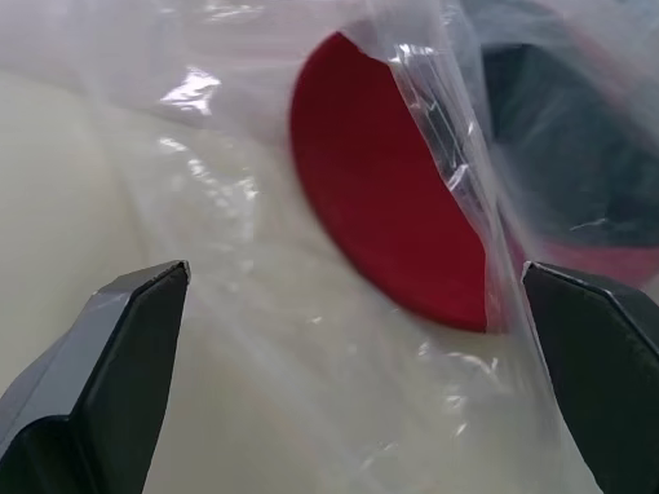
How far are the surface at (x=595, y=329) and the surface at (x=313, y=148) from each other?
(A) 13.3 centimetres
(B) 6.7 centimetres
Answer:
(A)
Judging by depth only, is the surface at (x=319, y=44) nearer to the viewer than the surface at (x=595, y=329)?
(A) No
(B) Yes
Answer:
(A)
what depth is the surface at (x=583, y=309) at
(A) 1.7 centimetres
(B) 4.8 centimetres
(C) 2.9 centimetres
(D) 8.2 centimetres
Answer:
(D)
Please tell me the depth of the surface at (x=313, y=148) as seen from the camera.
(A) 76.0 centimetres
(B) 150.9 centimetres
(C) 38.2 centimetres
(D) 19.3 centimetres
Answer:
(D)
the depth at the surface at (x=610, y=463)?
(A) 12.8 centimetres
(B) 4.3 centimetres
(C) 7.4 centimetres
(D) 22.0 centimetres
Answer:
(C)
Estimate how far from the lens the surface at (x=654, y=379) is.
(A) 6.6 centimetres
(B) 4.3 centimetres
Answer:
(A)
